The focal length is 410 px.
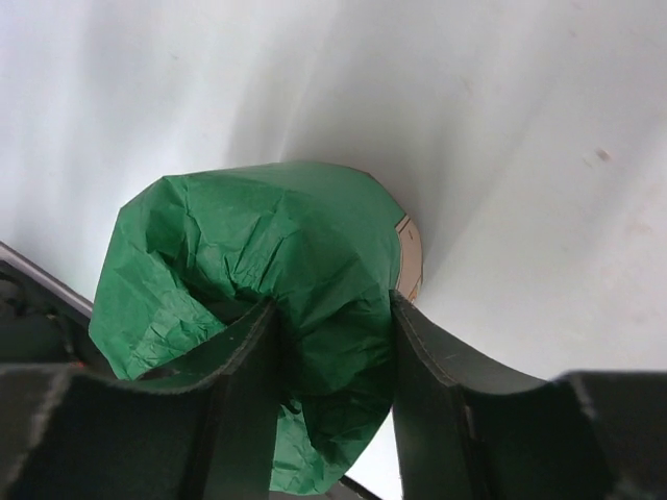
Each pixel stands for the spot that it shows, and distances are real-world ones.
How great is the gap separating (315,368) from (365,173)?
13.8 centimetres

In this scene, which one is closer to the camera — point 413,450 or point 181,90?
point 413,450

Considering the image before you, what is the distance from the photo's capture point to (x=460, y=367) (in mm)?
78

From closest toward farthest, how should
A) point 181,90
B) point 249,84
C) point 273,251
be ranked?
1. point 273,251
2. point 249,84
3. point 181,90

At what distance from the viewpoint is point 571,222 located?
19.7 centimetres

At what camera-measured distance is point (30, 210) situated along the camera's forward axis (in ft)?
1.195

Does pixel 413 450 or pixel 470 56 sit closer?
pixel 413 450

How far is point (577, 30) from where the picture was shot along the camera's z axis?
0.596 ft

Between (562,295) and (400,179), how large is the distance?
103 millimetres

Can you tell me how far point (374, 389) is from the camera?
0.390 ft

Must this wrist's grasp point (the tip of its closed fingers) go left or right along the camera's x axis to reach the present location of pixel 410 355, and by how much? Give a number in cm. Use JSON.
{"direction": "right", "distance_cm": 1.8}

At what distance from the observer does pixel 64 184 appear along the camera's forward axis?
1.112 feet

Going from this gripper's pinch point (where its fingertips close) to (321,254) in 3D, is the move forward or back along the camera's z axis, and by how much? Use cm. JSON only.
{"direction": "back", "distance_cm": 3.5}

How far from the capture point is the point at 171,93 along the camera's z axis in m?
0.277

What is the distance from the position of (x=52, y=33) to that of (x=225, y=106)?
0.566 ft

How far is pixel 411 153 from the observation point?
0.221m

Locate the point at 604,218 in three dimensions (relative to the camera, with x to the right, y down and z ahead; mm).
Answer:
(126, -16, 191)

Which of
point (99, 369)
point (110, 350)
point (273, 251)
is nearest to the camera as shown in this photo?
point (273, 251)

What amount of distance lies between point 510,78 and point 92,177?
1.014ft

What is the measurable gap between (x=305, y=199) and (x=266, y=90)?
0.517ft

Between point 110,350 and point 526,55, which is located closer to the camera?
point 110,350

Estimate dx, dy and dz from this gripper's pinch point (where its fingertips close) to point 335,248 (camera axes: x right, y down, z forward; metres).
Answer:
(0.000, -0.018, -0.035)

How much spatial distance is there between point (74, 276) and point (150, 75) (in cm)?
19.2

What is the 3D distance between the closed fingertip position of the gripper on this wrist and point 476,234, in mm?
103

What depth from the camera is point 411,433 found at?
92mm

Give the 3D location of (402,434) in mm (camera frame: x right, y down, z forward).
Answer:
(16, 46, 102)

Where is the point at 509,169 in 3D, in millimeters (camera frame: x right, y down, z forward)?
(86, -42, 203)
